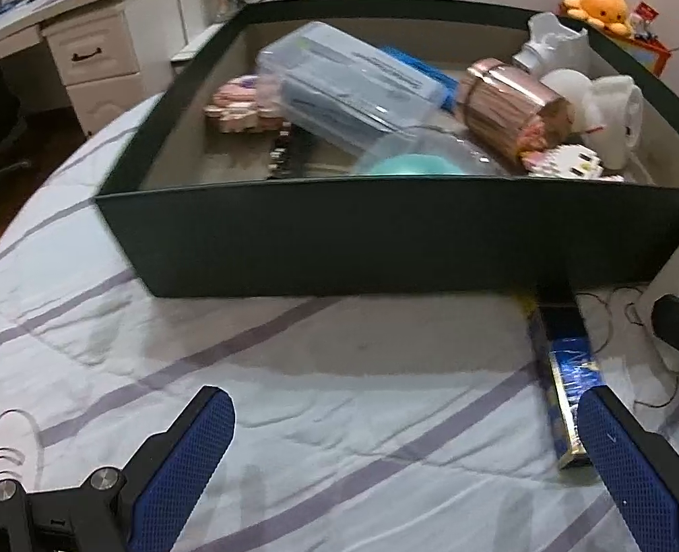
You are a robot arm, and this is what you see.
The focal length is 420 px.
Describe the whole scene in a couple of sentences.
A dark open box holding assorted small items, including a clear plastic case and a shiny copper-coloured cylinder, sits on a white cloth with greyish-purple stripes. Two gripper fingers with blue textured pads reach in from the bottom, and a shiny blue and gold packet lies near the right one. Pale furniture with drawers and an orange toy can be seen in the background.
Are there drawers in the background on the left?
Yes, pale drawers.
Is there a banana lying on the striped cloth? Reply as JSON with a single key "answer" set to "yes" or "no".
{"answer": "no"}
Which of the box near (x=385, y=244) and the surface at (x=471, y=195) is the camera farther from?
the box near (x=385, y=244)
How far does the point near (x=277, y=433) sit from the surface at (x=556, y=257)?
0.119 m
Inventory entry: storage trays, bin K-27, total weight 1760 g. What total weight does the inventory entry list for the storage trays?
The entry lists a total weight of 1760 g.
